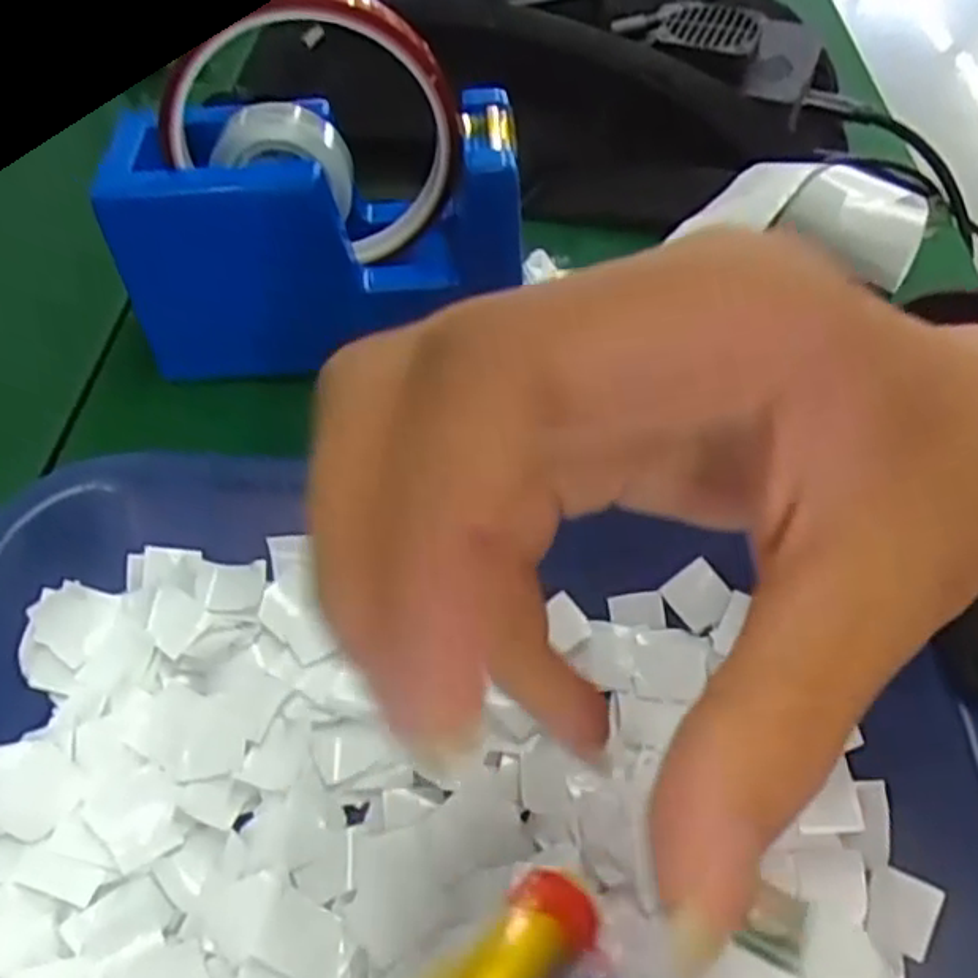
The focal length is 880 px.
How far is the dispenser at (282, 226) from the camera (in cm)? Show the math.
Opposite edges: (96, 220), (519, 193)
Physical size ≈ 14.2 cm
Size in the image = √((519 − 96)² + (220 − 193)²) = 424 px
Distance from the camera = focal length × physical size / size in the image = 880 × 14.2 / 424 = 29.5 cm
